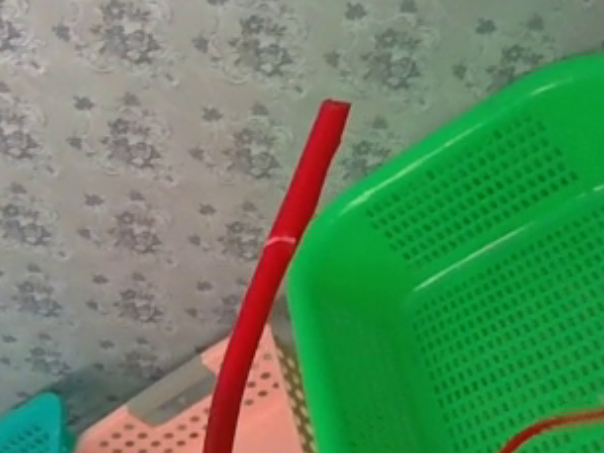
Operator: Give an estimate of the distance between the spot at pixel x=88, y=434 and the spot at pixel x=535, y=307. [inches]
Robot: 14.1 in.
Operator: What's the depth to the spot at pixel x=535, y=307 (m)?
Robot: 0.543 m.
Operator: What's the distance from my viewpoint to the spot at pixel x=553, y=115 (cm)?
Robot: 53.4 cm.
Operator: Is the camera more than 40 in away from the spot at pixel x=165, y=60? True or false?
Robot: False.
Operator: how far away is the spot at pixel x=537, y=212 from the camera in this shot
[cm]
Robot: 57.6 cm.
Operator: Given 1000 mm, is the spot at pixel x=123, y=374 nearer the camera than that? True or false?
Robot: True.
